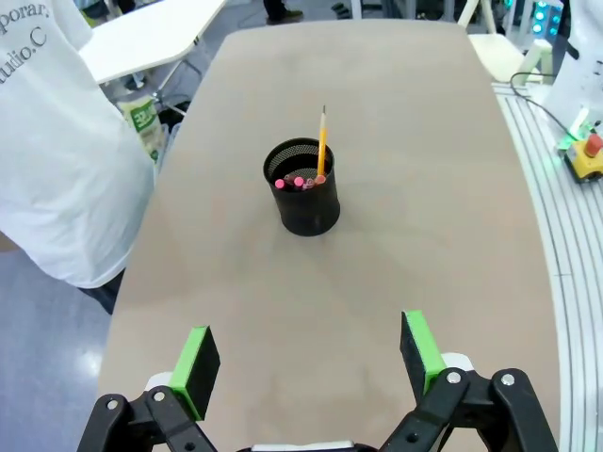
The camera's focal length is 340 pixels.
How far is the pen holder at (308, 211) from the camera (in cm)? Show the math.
Real size ~ 12.5 cm
Edges: (295, 138), (307, 236)
Apparent size = sqrt((307 - 295)**2 + (236 - 138)**2) = 99 px
Distance from the camera = focal length * real size / apparent size = 340 * 12.5 / 99 = 42.9 cm
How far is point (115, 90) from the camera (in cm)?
259.3
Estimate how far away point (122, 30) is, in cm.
104.0
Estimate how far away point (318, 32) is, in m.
0.71
